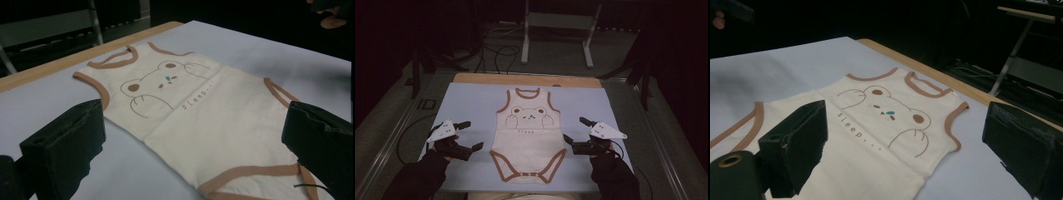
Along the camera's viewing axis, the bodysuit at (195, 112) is 292 mm out.
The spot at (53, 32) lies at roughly 1523 mm from the camera.
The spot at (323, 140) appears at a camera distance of 66 mm.
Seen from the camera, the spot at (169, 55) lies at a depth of 449 mm.
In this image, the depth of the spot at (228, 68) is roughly 407 mm.
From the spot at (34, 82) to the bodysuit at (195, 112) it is 314 mm.
